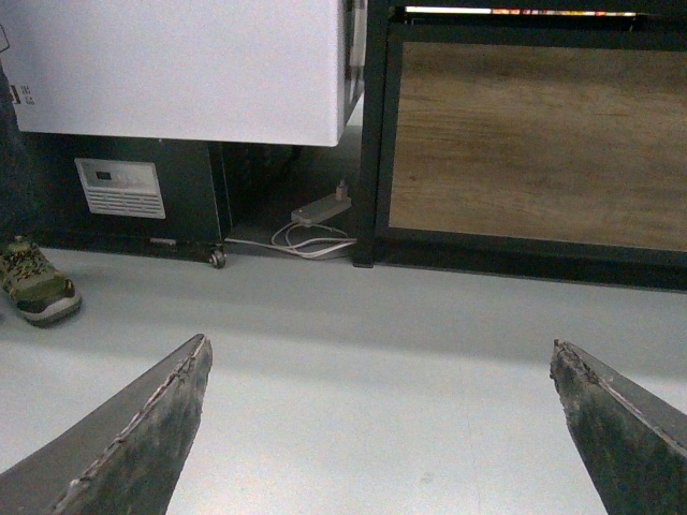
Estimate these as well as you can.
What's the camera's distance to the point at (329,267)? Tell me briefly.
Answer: Roughly 1077 mm.
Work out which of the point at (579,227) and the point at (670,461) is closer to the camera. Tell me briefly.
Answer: Going with the point at (670,461).
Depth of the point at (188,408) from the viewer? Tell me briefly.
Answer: Around 87 mm.
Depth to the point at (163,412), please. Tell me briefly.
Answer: 78 mm.
